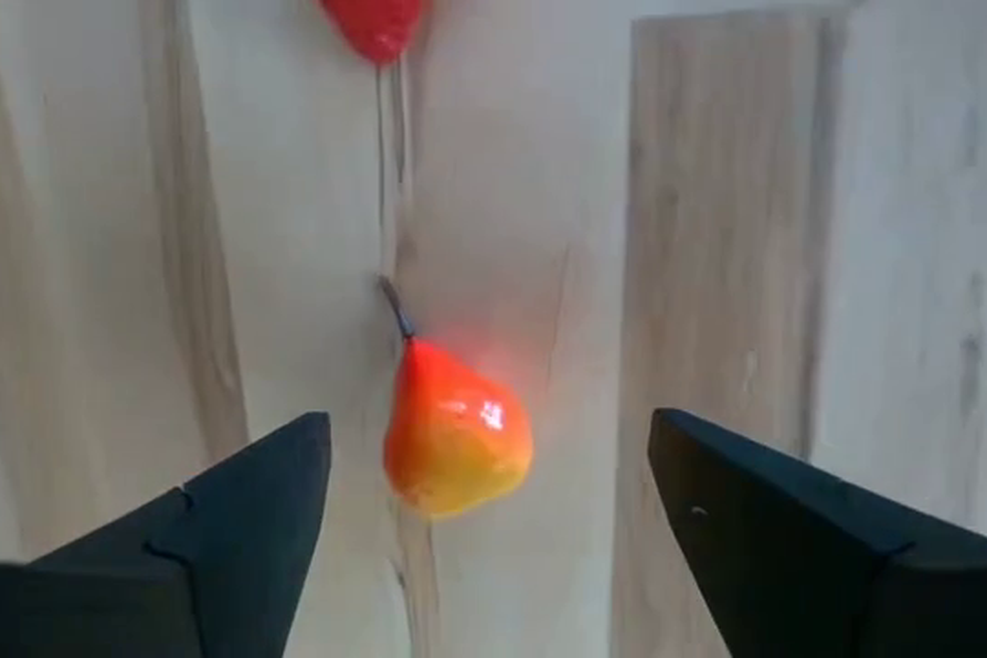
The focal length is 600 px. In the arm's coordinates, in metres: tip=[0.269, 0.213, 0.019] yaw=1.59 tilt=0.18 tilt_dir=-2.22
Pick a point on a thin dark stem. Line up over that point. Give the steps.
Thin dark stem: pixel (397, 309)
Where the gripper would land: (502, 423)
Offset right in the picture ≈ -0.024 m
Offset up in the picture ≈ 0.016 m
Picture right, in the arm's axes = (cos(yaw), sin(yaw)) = (cos(1.59), sin(1.59)) = (-0.019, 1.000)
Picture up, in the arm's axes = (-sin(yaw), cos(yaw)) = (-1.000, -0.019)
Move = offset right * picture right + offset up * picture up = -0.024 * (-0.019, 1.000) + 0.016 * (-1.000, -0.019) = (-0.016, -0.024) m
New position = tip + move = (0.269, 0.213) + (-0.016, -0.024) = (0.253, 0.189) m
Length of the move = sqrt((-0.016)^2 + (-0.024)^2) = 0.029 m
Already lined up (within 0.02 m)? 0.029 >= 0.02, so no
